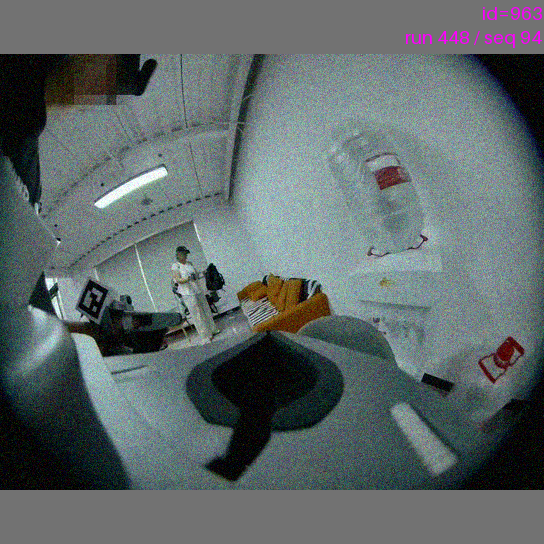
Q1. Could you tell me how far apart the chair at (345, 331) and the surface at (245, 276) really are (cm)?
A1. 280cm

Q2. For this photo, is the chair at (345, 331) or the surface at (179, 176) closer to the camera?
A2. the chair at (345, 331)

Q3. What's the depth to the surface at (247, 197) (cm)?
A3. 192cm

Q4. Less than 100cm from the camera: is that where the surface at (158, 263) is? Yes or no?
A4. no

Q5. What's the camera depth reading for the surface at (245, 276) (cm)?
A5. 297cm

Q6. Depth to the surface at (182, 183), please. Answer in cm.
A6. 187cm

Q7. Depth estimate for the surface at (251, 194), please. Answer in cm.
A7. 175cm

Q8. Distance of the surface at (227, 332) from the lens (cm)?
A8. 197cm

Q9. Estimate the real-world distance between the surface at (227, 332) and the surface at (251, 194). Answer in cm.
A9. 222cm

